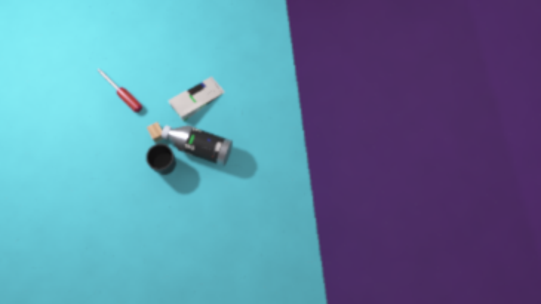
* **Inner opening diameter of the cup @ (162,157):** 56 mm
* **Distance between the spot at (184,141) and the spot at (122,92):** 214 mm
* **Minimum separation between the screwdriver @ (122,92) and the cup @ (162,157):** 117 mm
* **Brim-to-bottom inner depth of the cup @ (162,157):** 56 mm
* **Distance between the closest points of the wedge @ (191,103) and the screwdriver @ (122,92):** 66 mm
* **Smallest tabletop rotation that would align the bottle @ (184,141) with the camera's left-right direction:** 19°
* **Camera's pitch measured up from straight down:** 17°
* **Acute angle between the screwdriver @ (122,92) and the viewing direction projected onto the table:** 50°
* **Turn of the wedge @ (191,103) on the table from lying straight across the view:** 39°
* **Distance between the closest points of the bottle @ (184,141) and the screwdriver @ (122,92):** 86 mm
